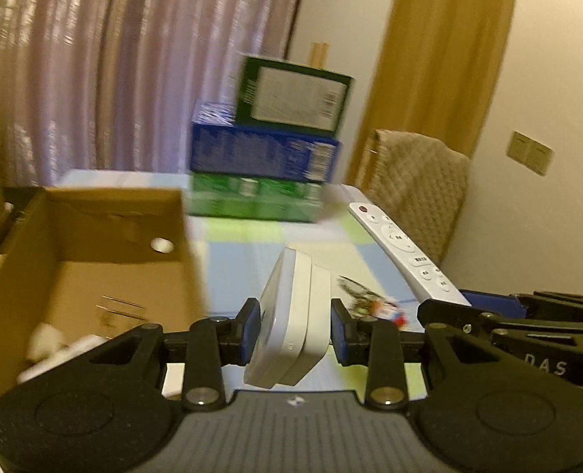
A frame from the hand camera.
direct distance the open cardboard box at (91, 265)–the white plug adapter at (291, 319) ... 0.429 m
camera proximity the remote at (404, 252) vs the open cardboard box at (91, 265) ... the open cardboard box
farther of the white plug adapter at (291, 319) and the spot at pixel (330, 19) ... the spot at pixel (330, 19)
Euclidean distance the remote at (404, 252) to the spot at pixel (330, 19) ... 0.886 m
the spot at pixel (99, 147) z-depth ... 1.311 m
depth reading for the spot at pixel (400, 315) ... 0.424 m
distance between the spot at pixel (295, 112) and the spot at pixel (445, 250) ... 0.892 m
